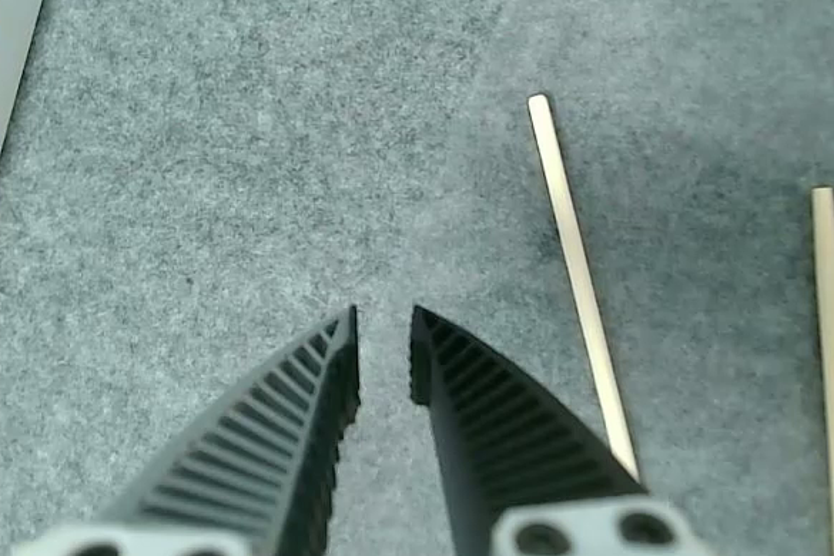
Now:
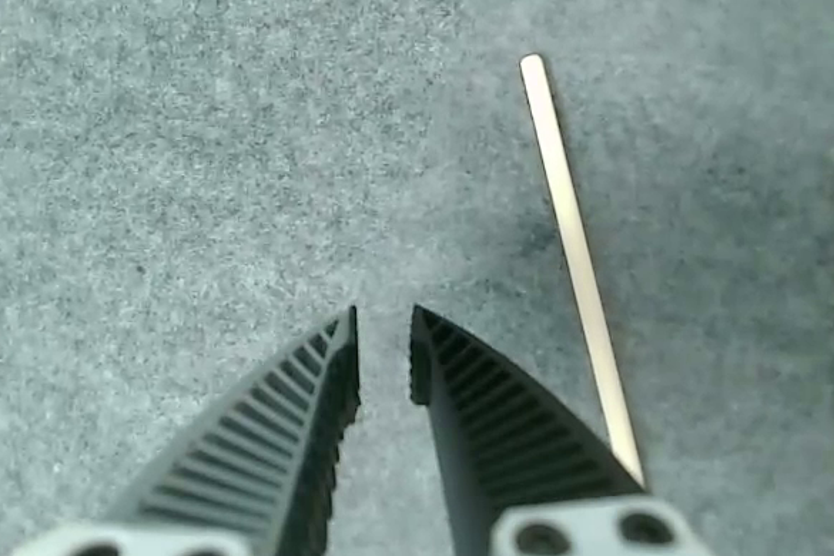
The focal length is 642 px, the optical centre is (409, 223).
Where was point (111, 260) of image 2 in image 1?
[163, 272]
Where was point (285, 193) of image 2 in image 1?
[320, 213]
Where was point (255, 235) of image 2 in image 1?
[293, 251]
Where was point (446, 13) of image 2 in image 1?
[463, 56]
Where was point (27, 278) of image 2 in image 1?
[87, 288]
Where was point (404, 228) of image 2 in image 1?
[425, 245]
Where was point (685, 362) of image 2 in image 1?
[672, 363]
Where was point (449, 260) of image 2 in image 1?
[466, 273]
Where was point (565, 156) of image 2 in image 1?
[567, 182]
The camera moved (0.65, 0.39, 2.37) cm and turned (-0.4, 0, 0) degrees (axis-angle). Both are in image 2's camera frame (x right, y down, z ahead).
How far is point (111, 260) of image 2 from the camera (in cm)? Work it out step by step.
Match in image 1: (163, 272)
Lens distortion: small
With the camera's turn undone = (163, 272) rotated by (0.4, 0, 0) degrees = (163, 267)
Disparity in x = 163 - 111 = 52 px
Pixels from centre = 163 - 409 = -246 px
Depth = (focal length × move right - pixels from centre × move ahead) / disparity = (642 × 0.65 - (-246) × 2.37) / 52 = (417.3 - (-583.02)) / 52 = 1000.32 / 52 = 19.2 cm
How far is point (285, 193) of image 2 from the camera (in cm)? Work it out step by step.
Match in image 1: (320, 213)
Lens distortion: small
With the camera's turn undone = (320, 213) rotated by (0.4, 0, 0) degrees = (320, 209)
Disparity in x = 320 - 285 = 35 px
Pixels from centre = 320 - 409 = -89 px
Depth = (focal length × move right - pixels from centre × move ahead) / disparity = (642 × 0.65 - (-89) × 2.37) / 35 = (417.3 - (-210.93)) / 35 = 628.23 / 35 = 17.9 cm
